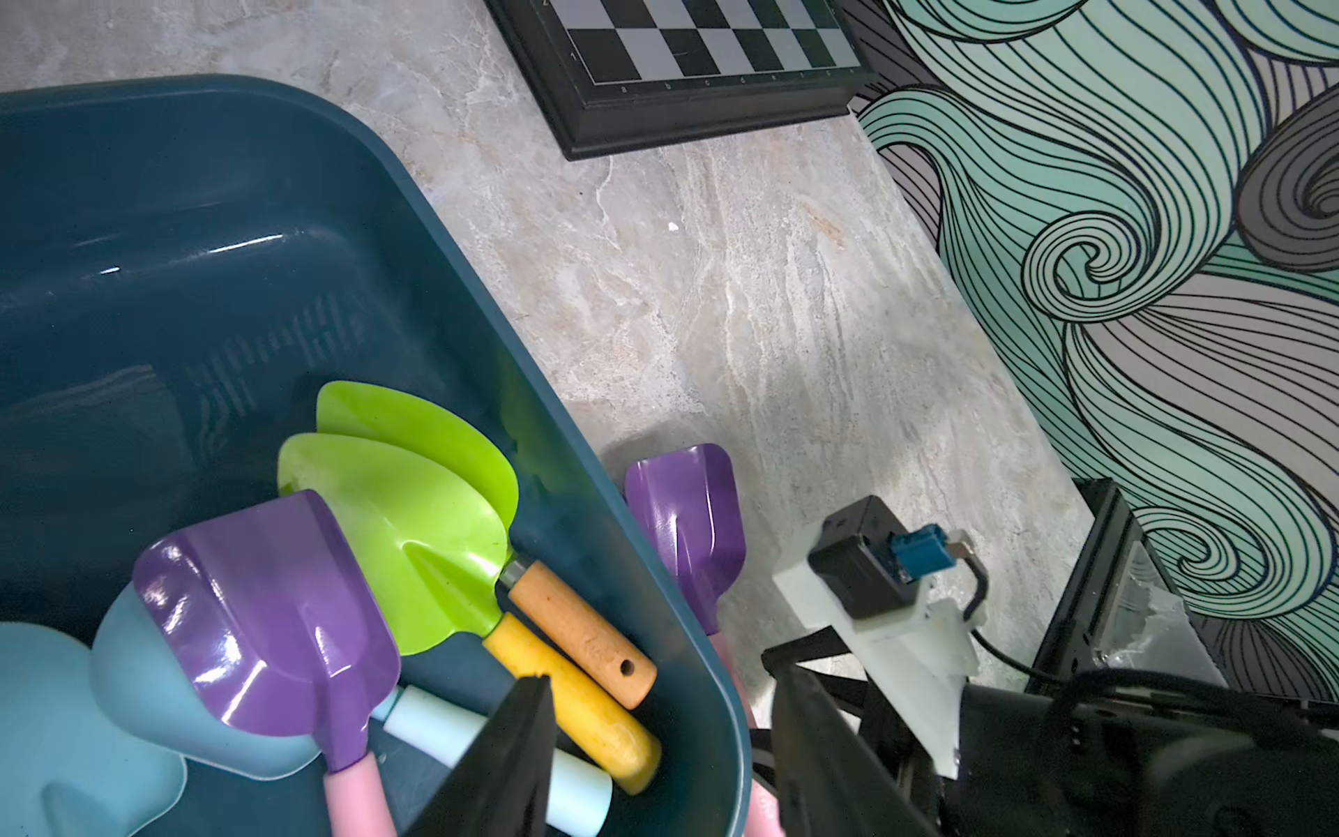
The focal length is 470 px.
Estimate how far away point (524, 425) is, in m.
0.22
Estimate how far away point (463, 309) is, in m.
0.21
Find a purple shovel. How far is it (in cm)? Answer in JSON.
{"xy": [253, 591], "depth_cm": 17.0}
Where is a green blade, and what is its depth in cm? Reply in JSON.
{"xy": [425, 533], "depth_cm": 21.1}
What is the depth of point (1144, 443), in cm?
51.8
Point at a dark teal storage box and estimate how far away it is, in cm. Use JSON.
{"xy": [230, 257], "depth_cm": 21.8}
